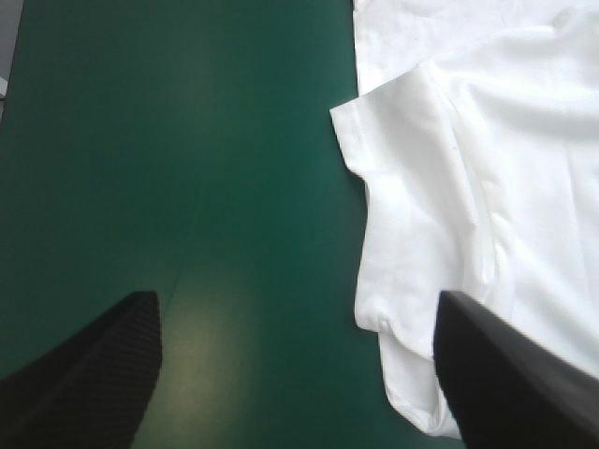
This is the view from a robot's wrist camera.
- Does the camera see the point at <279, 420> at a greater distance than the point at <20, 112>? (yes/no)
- No
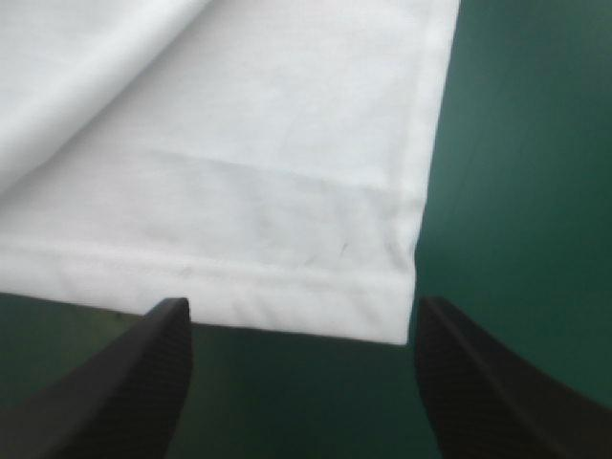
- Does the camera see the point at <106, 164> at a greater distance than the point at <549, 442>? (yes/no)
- Yes
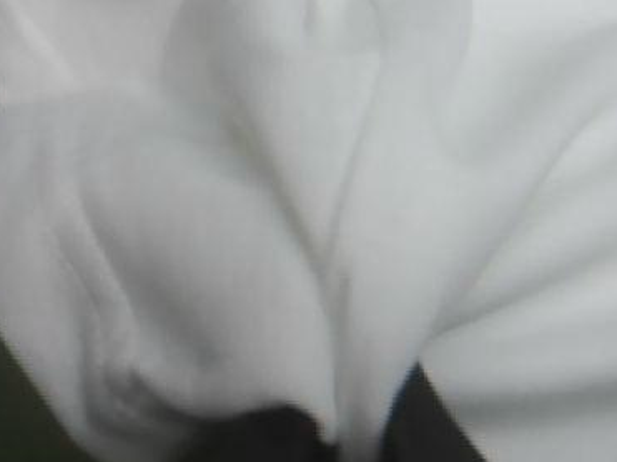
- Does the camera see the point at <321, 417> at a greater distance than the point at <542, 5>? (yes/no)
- No
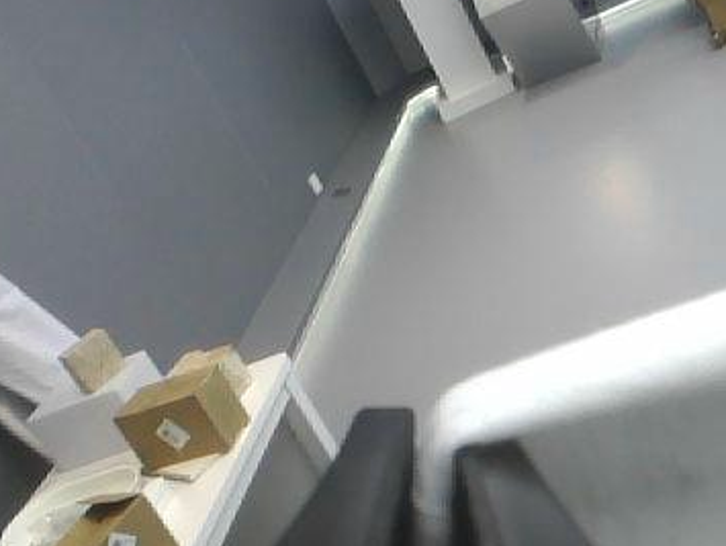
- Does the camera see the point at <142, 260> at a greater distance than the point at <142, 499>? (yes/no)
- Yes
